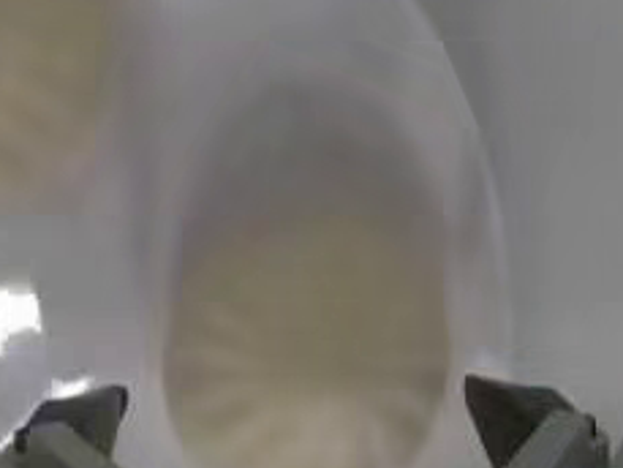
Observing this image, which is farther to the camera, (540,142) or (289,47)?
(540,142)

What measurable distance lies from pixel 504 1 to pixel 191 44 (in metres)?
0.101

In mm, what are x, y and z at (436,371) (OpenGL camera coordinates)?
(35, -39, -255)

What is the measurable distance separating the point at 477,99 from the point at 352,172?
0.166 feet

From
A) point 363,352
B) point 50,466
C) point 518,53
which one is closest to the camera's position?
point 50,466

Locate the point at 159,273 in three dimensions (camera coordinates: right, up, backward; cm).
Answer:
(-4.4, -1.1, -25.7)

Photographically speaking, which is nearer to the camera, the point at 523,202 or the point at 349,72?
the point at 349,72

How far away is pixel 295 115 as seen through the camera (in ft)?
0.844

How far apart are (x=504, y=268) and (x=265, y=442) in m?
0.085

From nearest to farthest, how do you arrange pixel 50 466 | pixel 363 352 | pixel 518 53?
1. pixel 50 466
2. pixel 363 352
3. pixel 518 53

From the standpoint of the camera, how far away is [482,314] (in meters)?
0.266

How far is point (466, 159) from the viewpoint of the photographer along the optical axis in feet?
0.850

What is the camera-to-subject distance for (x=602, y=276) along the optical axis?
0.296 metres

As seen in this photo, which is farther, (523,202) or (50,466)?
(523,202)

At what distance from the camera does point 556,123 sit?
0.945 ft

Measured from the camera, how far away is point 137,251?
0.837 feet

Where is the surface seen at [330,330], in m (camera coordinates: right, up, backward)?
(0.005, -0.026, -0.241)

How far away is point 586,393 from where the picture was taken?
29.7cm

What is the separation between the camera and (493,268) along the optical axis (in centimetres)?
26.4

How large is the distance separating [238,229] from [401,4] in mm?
78

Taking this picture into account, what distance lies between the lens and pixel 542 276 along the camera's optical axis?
0.290 meters

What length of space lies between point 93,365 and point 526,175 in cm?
14.5

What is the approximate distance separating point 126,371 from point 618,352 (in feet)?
0.524
